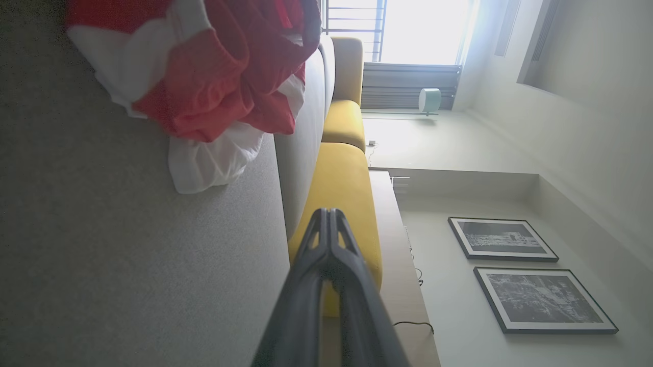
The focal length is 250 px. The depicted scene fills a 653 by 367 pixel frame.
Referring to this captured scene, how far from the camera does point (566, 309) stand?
4.407 ft

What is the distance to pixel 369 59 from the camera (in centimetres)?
365.4

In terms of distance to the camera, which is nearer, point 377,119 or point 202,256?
point 202,256

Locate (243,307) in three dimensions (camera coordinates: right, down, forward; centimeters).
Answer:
(-10.7, 14.6, 31.7)

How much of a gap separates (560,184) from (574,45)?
1.238 m

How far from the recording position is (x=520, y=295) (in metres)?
1.416

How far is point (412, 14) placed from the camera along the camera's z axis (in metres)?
3.357

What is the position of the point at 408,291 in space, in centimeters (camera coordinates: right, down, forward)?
(37.2, 44.7, 113.0)

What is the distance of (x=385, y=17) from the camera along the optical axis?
3.399m

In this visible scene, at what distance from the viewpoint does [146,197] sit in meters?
0.162

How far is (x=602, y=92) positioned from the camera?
5.770 feet

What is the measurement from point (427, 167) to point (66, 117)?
2.259 metres

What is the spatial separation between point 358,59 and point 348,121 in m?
0.992

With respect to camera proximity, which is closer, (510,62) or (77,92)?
(77,92)

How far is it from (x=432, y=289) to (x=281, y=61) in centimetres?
156.9

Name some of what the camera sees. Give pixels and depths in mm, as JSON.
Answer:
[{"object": "garment", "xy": [204, 82], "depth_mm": 121}]

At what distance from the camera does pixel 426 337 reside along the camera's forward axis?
95.5 centimetres

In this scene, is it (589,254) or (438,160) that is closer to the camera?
(589,254)
